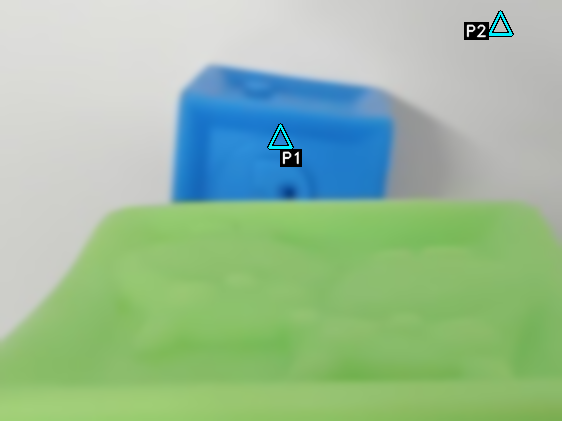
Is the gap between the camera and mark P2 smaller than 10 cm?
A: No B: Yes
A
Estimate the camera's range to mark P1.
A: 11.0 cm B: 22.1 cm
B
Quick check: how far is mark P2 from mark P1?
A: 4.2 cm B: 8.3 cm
B
